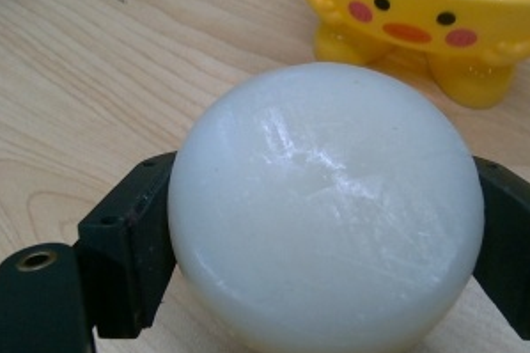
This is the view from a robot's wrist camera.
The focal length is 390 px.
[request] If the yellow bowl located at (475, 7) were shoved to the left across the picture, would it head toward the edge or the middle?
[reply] the middle
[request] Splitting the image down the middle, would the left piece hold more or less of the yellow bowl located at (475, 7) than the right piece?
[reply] less
